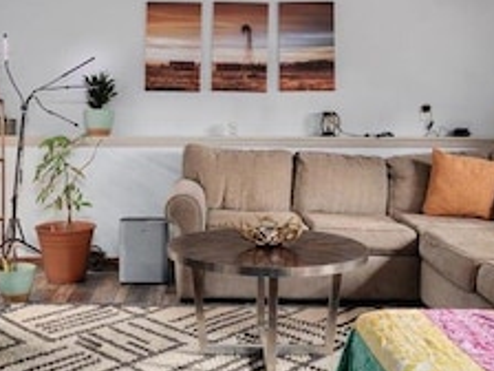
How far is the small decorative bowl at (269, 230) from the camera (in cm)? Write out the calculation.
Edge pixels: (238, 231), (307, 228)
True span ≈ 31.5 cm
Span in the image = √((307 - 238)² + (231 - 228)²) = 69 px
Focal length ≈ 690 px
Distance from the camera = focal length · true span / span in the image = 690 · 31.5 / 69 = 315.0 cm
